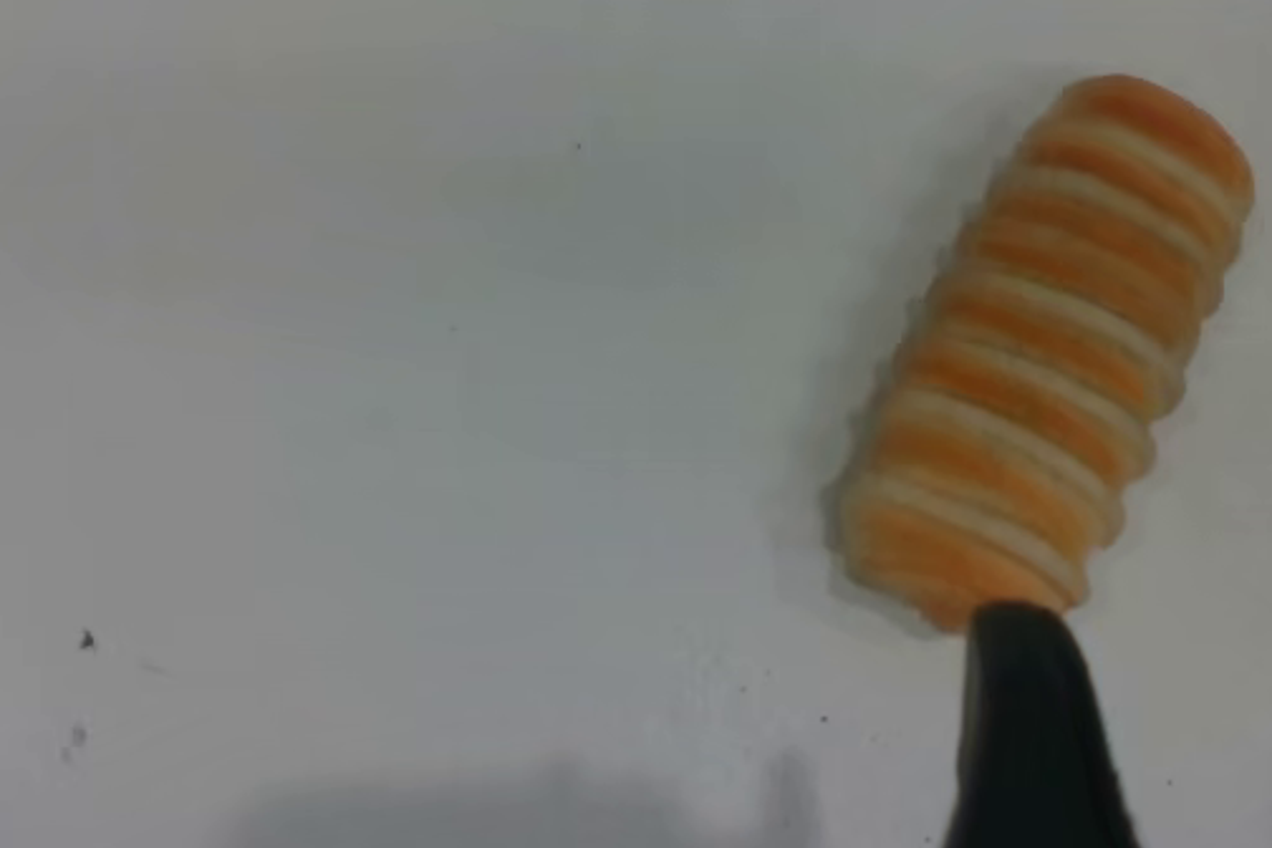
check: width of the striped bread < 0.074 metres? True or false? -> true
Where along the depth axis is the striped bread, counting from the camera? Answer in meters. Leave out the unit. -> 0.310
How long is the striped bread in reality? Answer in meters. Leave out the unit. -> 0.118
